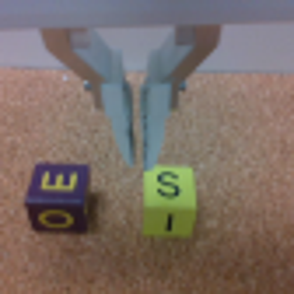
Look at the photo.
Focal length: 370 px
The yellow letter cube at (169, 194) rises 3.4 cm from the work surface.
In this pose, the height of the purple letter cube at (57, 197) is 3.5 cm.
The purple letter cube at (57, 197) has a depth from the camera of 22.9 cm.
